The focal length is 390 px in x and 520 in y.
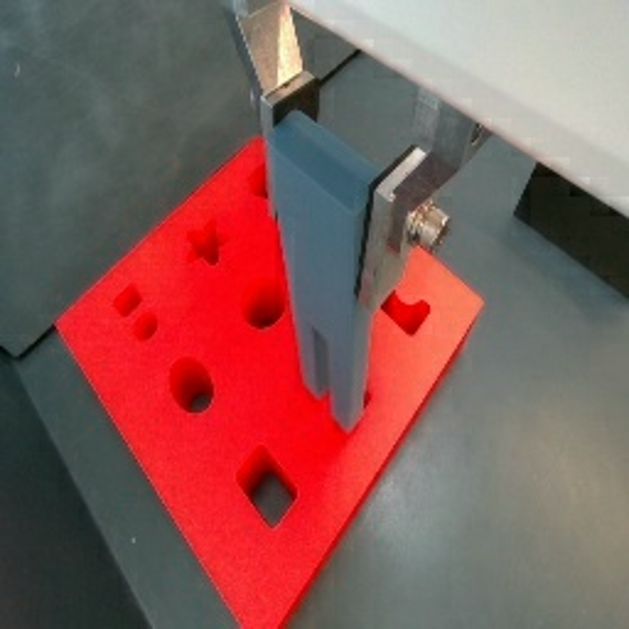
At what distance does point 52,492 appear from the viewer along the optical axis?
0.26m

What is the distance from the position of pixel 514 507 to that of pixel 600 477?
68 mm

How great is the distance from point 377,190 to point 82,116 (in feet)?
1.08

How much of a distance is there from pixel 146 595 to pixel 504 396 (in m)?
0.28

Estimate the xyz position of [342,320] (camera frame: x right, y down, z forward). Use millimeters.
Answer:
(14, 1, 151)

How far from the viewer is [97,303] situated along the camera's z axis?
28.9 cm

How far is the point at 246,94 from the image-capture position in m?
0.41

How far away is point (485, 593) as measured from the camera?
0.822 ft

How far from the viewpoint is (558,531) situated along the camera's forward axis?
26.4cm

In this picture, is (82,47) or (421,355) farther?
(82,47)

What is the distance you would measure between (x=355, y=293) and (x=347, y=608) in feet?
0.62

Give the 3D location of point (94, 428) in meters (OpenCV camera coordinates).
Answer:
(-0.169, 0.067, 0.304)

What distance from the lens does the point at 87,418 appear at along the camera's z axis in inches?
12.07

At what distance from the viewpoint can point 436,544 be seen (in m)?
0.26

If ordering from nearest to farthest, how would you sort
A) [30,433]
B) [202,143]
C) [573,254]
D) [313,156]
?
1. [313,156]
2. [30,433]
3. [573,254]
4. [202,143]

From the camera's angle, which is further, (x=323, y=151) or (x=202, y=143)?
(x=202, y=143)

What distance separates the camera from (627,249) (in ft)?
1.03

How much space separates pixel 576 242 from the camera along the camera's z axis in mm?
343

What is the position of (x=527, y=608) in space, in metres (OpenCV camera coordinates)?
(0.143, 0.142, 0.247)

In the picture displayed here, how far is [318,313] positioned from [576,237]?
11.78 inches

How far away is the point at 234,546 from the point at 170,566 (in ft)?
0.24

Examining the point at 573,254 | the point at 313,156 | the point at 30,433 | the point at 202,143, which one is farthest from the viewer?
the point at 202,143
